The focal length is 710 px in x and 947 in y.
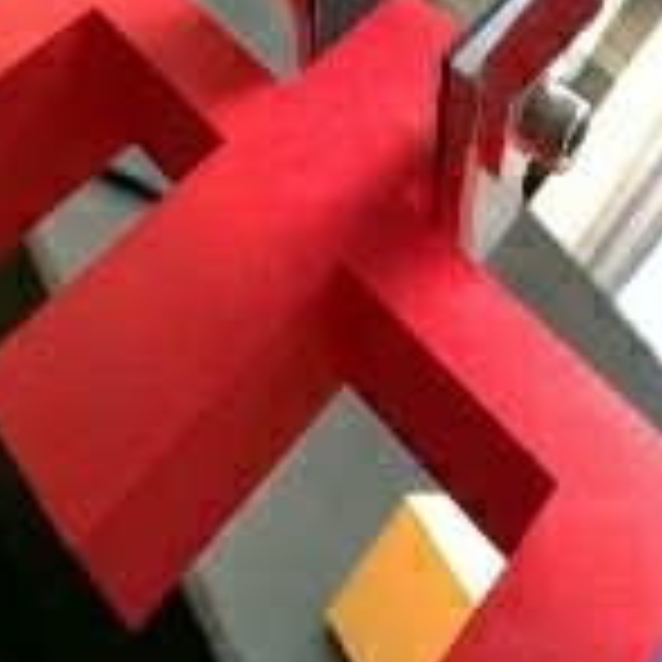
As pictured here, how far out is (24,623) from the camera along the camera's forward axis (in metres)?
0.176

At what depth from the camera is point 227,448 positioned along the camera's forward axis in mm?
114

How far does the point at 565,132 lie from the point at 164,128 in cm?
8.0

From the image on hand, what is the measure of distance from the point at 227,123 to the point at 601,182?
572 mm

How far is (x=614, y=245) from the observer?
61.0 centimetres

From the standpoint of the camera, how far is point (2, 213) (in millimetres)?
154

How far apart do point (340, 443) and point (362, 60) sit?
0.912 feet

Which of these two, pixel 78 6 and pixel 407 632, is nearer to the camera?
pixel 78 6

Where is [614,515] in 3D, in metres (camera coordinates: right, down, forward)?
(0.039, 0.019, 0.094)

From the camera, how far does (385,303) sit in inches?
4.40

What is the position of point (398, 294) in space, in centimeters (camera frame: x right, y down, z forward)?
(1.1, -0.4, 11.2)

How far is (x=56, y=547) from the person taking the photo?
176 millimetres

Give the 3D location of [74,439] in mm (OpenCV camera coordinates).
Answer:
(-37, 12, 103)

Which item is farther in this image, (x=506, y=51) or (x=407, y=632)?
(x=407, y=632)

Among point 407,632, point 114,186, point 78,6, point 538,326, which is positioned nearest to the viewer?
point 538,326

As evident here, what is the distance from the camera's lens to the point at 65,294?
0.370 ft

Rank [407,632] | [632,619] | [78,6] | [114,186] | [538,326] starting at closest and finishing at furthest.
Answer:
[632,619]
[538,326]
[78,6]
[407,632]
[114,186]

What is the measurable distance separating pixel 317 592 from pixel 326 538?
36 millimetres

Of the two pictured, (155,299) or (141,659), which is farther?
(141,659)

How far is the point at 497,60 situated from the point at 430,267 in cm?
2.7

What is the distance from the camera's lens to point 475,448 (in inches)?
4.32

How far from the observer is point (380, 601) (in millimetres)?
263

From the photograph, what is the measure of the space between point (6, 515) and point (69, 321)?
0.096 meters
